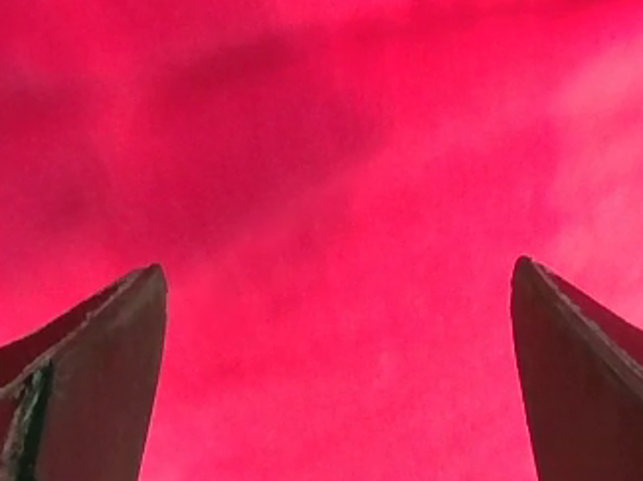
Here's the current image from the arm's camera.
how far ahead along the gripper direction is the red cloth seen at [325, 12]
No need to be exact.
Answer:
Approximately 0.05 m.
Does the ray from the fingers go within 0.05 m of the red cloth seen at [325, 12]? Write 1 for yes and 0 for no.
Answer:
1
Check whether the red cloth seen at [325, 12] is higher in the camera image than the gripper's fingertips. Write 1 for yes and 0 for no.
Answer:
1.
